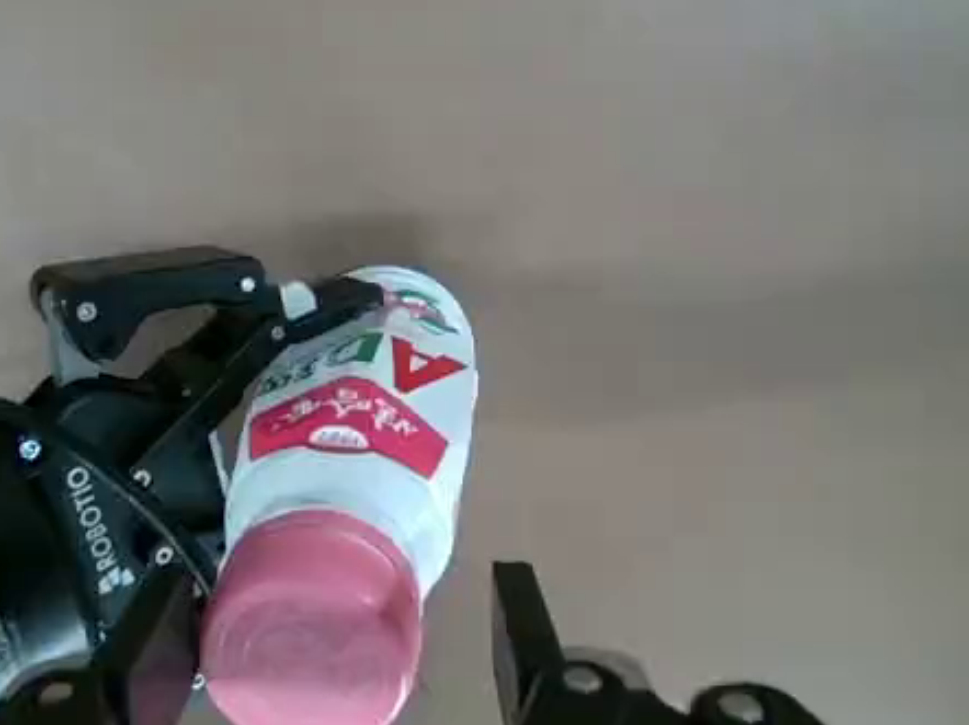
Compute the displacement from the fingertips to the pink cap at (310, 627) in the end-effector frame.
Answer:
left 7mm, then down 3mm, then back 7mm
